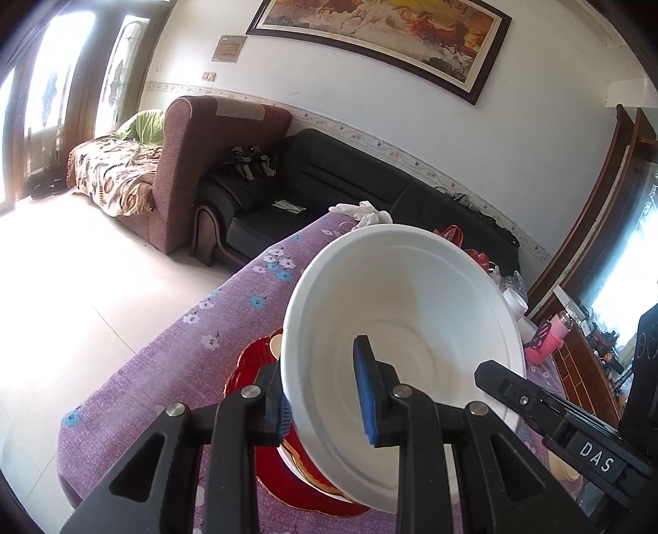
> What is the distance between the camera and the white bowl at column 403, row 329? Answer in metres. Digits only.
0.16
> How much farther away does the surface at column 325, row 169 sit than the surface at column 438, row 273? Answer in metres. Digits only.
1.35
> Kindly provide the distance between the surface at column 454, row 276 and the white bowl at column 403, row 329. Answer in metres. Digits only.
0.05
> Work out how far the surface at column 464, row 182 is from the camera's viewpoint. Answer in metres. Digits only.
1.51
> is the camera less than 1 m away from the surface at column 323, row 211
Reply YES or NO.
NO.
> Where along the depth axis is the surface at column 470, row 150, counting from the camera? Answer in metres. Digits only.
1.39
